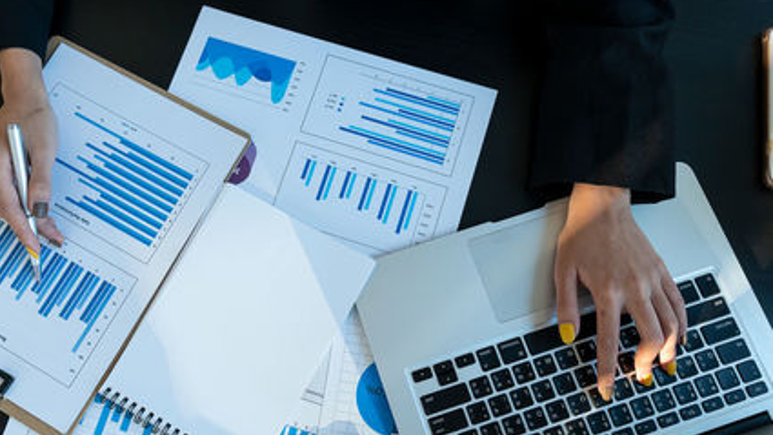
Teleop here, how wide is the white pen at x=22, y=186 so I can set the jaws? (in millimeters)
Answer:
10 mm
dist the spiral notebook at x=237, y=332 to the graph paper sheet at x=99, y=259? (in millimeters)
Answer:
151 mm
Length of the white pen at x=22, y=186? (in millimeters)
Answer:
148 mm
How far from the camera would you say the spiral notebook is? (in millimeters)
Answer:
772 mm
